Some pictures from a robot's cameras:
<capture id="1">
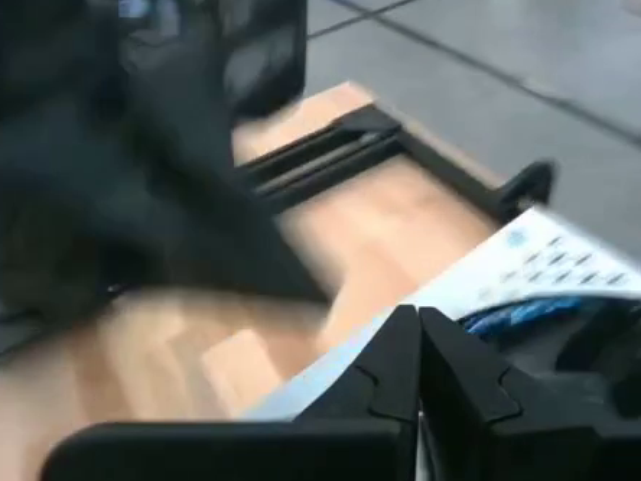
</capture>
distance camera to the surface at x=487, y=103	203.7 centimeters.
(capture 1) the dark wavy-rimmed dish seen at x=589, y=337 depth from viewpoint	17.2 centimeters.
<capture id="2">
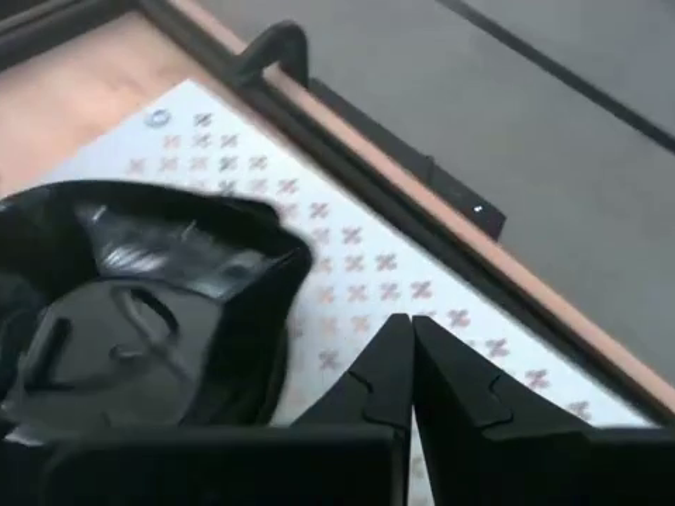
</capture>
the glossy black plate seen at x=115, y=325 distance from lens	12.5 centimeters.
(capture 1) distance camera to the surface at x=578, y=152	169.5 centimeters.
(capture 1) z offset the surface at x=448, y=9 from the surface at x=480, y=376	277.4 centimeters.
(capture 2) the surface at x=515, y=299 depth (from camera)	29.3 centimeters.
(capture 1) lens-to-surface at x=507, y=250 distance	21.6 centimeters.
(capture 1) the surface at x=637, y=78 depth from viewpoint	195.3 centimeters.
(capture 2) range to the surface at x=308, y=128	34.6 centimeters.
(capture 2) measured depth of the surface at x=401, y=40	165.1 centimeters.
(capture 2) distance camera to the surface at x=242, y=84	35.5 centimeters.
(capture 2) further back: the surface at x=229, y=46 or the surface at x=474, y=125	The surface at x=474, y=125.
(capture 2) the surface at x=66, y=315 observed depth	12.5 centimeters.
